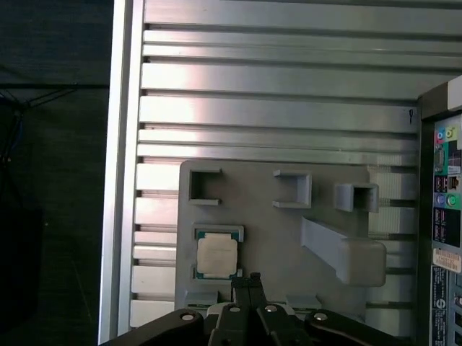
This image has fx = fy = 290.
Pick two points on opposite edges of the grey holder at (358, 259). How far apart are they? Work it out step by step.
Real span ≈ 2.9 cm
Edges: (335, 275), (348, 237)
Span in the image = √((348 - 335)² + (275 - 237)²) = 40 px
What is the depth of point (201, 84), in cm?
33.8
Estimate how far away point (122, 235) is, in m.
0.334
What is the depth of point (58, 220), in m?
1.182
